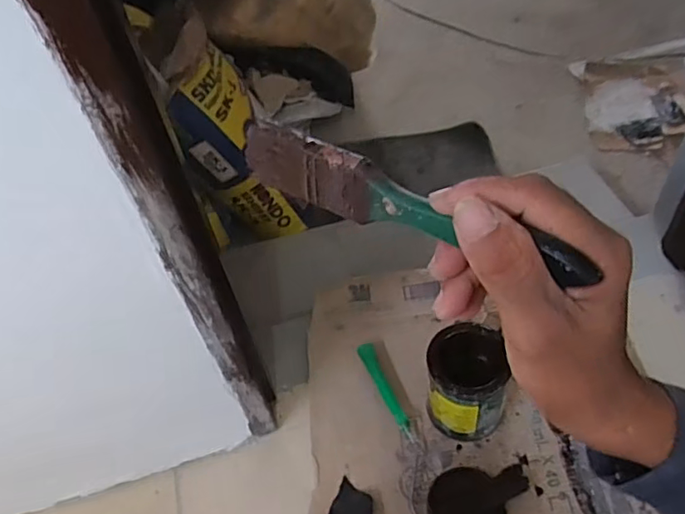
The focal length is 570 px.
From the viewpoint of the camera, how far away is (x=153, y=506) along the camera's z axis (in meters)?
0.763

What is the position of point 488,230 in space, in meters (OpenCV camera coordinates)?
(0.058, -0.011, 0.222)

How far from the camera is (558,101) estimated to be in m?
1.544

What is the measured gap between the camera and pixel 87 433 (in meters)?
0.762

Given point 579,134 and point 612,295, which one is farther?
point 579,134

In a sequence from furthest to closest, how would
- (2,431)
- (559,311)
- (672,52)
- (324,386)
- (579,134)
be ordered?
1. (672,52)
2. (579,134)
3. (324,386)
4. (2,431)
5. (559,311)

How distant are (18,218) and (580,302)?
2.279ft

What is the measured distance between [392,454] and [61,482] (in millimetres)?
422

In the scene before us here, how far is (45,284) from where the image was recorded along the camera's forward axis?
738mm

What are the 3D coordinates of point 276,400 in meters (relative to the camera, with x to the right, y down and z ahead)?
(-0.096, 0.211, 0.844)

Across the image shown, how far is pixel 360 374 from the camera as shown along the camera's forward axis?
2.743 feet

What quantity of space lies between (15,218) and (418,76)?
4.910 feet

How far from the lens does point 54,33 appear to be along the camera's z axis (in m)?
0.353

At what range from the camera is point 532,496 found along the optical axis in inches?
27.49

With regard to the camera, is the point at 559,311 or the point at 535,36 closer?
the point at 559,311

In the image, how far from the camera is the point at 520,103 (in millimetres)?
1605

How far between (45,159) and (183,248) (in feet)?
1.110

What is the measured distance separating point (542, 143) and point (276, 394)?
108.4 centimetres

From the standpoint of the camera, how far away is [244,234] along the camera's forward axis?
1.456 metres

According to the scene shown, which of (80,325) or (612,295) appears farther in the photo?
(80,325)

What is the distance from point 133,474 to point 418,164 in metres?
1.065

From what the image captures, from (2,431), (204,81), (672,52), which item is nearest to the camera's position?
(2,431)

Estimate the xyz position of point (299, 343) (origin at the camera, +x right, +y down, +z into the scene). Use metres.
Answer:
(-0.066, 0.135, 0.897)
